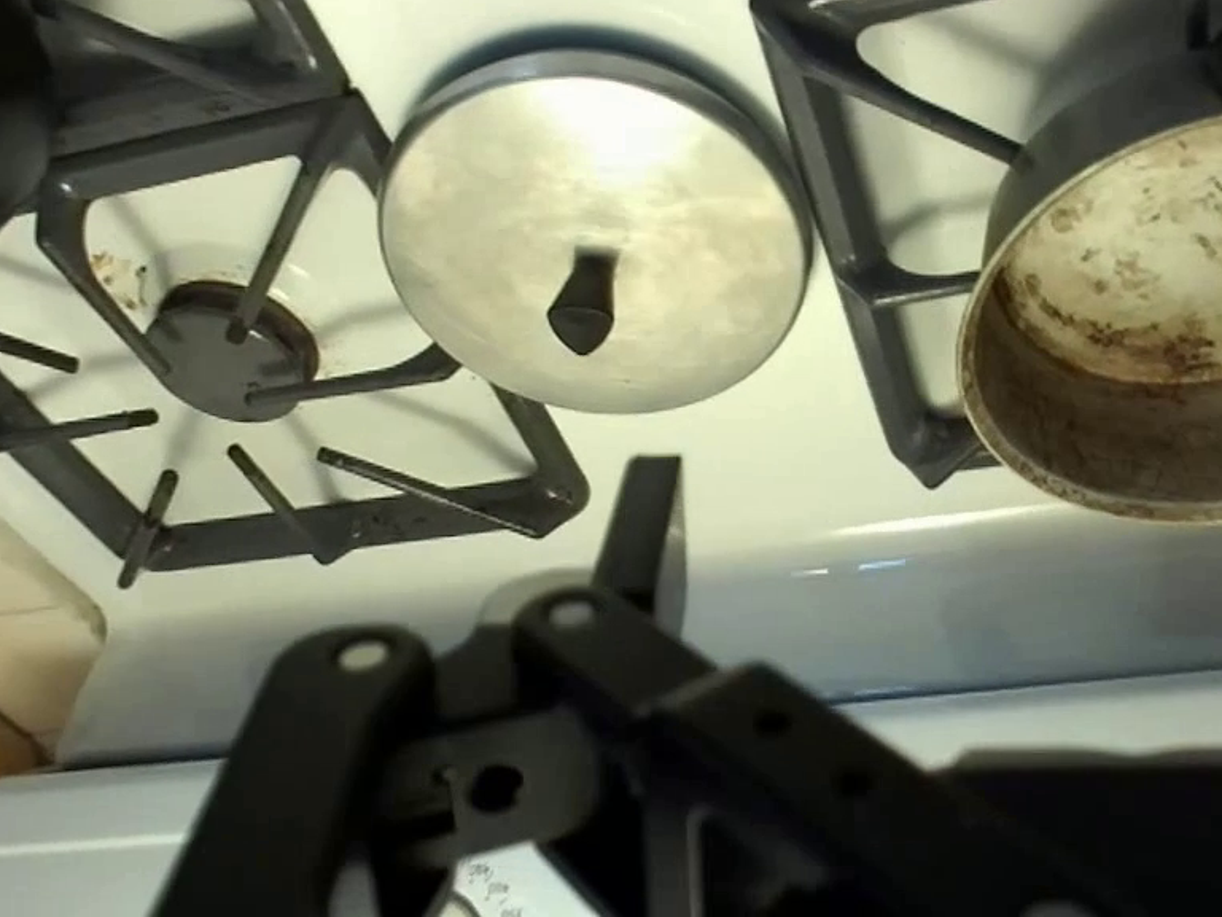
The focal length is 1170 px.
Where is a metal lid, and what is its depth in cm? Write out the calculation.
Position in the image: (597, 242)
Endpoints: (390, 168), (801, 295)
Size in pixels = √((801 - 390)² + (295 - 168)²) = 430 px
Actual size ≈ 15.0 cm
Distance from the camera = focal length · actual size / size in pixels = 1170 · 15.0 / 430 = 40.8 cm
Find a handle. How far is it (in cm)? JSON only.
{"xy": [583, 306], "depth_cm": 39.0}
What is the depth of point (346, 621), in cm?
62.8
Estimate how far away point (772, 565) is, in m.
0.562
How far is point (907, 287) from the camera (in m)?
0.436
